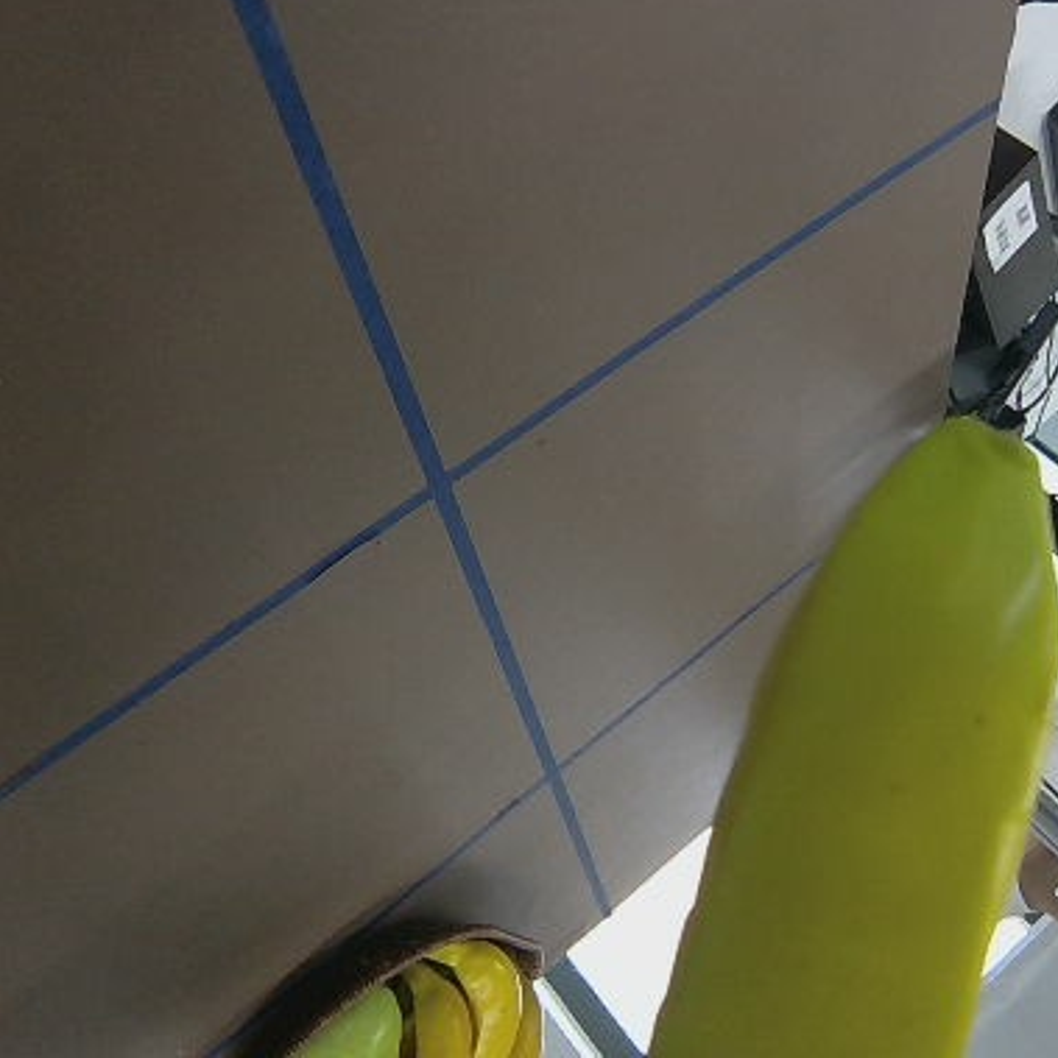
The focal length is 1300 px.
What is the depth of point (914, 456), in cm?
15.4
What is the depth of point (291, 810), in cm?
72.1
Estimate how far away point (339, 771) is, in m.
0.73
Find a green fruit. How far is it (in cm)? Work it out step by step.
Pixel: (869, 836)
Edges: (748, 720), (1032, 802)
Size in the image = √((1032 − 748)² + (802 − 720)²) = 296 px
Real size ≈ 3.2 cm
Depth = focal length × real size ÷ size in the image = 1300 × 3.2 ÷ 296 = 14.1 cm
